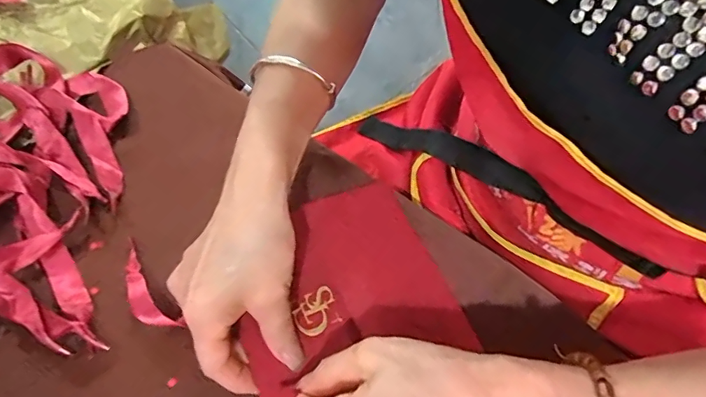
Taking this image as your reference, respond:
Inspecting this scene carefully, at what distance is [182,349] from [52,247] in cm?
12.7

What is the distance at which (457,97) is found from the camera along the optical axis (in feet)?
1.582

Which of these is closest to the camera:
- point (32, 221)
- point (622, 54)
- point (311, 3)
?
point (622, 54)

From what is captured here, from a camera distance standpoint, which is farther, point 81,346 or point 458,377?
point 81,346

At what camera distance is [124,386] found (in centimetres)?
31.3

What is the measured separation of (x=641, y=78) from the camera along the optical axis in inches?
6.90

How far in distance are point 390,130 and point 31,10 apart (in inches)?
14.48

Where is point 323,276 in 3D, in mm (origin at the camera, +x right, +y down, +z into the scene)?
(-21, 52, 331)

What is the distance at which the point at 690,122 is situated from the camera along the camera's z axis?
6.44 inches

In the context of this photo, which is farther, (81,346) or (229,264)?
(81,346)

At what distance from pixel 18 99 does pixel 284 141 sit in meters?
0.255

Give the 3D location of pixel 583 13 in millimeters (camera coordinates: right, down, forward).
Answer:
(86, -69, 191)

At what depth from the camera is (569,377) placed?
244 mm

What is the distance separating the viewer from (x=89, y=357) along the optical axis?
12.45 inches

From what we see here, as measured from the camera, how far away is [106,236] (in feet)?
1.152

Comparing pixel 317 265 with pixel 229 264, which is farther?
pixel 317 265

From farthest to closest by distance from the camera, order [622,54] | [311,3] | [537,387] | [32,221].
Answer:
[32,221] > [311,3] > [537,387] > [622,54]

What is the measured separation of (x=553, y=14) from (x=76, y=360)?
33.9 centimetres

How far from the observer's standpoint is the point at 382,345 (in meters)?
0.255

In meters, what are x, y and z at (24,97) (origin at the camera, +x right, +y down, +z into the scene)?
(-0.266, -0.082, 0.373)

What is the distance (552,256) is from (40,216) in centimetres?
38.1

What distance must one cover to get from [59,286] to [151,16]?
0.263m

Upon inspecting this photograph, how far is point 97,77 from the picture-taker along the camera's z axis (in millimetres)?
401
